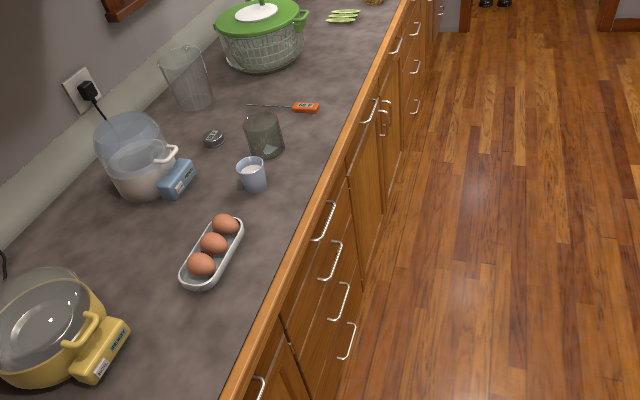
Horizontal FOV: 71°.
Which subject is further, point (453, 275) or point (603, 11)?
point (603, 11)

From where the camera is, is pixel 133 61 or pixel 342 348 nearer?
pixel 133 61

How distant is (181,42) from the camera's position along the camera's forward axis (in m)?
1.433

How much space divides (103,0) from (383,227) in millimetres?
1408

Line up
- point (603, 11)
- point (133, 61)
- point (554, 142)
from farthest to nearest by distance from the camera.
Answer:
point (603, 11) > point (554, 142) > point (133, 61)

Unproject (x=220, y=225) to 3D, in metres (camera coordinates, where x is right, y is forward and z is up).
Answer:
(-0.191, 0.859, -0.049)

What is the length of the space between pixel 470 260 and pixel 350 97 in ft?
3.310

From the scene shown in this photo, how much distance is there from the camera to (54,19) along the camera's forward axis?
3.309 feet

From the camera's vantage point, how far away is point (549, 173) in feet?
7.082

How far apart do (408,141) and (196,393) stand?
204.5 centimetres

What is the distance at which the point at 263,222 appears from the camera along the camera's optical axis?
0.903 m

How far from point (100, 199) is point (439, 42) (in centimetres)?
287.9

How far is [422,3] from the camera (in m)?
2.316

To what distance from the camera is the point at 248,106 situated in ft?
4.064

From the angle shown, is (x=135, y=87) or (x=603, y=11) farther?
(x=603, y=11)

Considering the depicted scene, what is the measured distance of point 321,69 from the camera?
1332 millimetres

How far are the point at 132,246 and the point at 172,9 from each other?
83.2 centimetres

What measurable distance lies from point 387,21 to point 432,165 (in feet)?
3.227

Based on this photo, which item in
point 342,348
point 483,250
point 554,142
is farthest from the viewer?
point 554,142

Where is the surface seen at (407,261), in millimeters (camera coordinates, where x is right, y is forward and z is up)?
(373, 1905, -262)

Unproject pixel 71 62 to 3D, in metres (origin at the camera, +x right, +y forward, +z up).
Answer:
(-0.591, 1.063, 0.327)

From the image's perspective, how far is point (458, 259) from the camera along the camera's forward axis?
187.5 cm

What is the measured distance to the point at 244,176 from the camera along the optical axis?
3.062 ft
